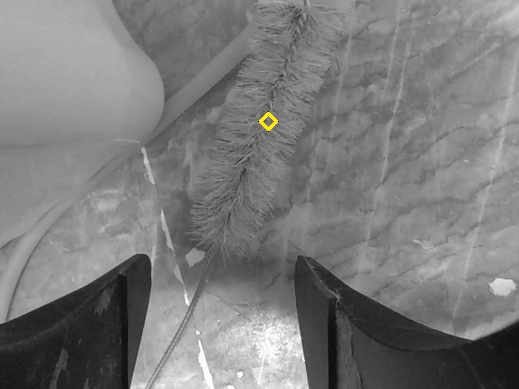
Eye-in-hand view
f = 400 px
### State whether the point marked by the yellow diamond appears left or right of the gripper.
In the photo, the point marked by the yellow diamond is found to the right of the gripper.

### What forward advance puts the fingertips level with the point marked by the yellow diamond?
The approach depth from the fingertips to the point marked by the yellow diamond is about 39 millimeters.

